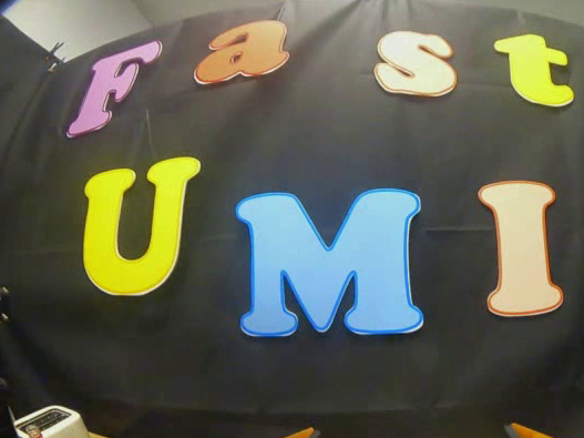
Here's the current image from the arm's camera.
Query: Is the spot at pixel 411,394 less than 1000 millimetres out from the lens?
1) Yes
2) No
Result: 1) Yes
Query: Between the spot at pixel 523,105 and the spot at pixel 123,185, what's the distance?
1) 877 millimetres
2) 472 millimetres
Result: 1) 877 millimetres
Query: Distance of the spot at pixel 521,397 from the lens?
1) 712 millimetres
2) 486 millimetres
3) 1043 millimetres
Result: 2) 486 millimetres
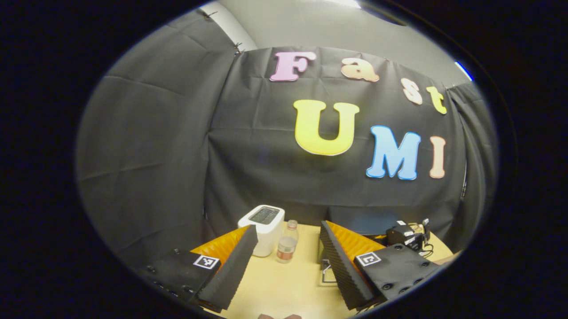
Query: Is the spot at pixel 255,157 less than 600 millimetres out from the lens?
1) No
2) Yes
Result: 1) No
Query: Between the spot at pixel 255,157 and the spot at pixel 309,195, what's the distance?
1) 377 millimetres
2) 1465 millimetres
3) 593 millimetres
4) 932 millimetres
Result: 1) 377 millimetres
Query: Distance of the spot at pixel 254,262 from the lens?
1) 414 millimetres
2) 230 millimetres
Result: 1) 414 millimetres
